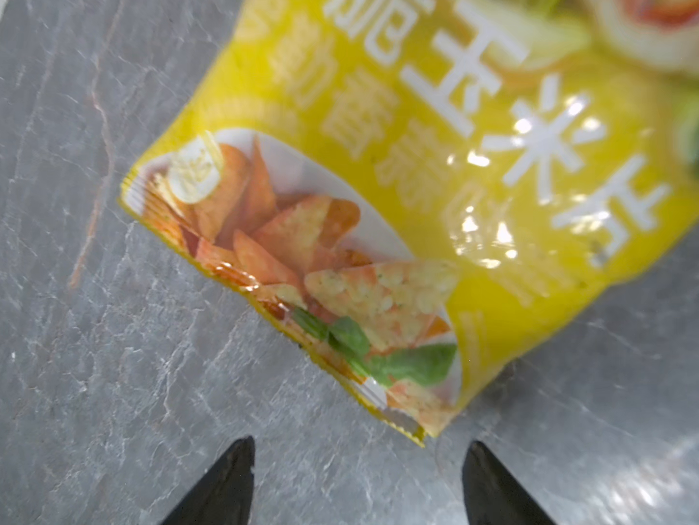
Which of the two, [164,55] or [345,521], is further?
[164,55]

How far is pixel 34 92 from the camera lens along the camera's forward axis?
0.21 m

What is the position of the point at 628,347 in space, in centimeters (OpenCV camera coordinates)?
(8.1, 2.3, 9.1)

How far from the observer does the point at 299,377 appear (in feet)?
0.44

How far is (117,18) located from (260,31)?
0.16m

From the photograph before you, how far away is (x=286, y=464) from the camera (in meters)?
0.14

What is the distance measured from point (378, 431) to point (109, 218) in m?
0.17

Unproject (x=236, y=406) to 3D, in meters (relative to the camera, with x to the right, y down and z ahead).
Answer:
(-0.052, 0.062, 0.149)

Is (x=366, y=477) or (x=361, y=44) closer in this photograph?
(x=361, y=44)

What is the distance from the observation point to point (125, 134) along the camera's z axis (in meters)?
0.17

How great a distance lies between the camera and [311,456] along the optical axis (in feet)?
0.44

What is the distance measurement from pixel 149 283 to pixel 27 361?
13.0 cm

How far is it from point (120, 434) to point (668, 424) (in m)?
0.24

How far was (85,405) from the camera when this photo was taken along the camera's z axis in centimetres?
19.5

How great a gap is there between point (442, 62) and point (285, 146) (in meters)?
0.04

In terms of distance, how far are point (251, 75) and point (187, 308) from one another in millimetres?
117

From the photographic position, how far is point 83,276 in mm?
192

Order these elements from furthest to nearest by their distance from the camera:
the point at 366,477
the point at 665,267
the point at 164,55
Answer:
the point at 164,55
the point at 366,477
the point at 665,267

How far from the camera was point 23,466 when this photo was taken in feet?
0.73

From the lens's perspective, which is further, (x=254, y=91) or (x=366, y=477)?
(x=366, y=477)

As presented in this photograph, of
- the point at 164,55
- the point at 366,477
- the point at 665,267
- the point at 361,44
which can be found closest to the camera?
the point at 361,44

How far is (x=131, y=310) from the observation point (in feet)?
0.58

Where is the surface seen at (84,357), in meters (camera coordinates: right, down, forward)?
(-0.155, 0.052, 0.193)
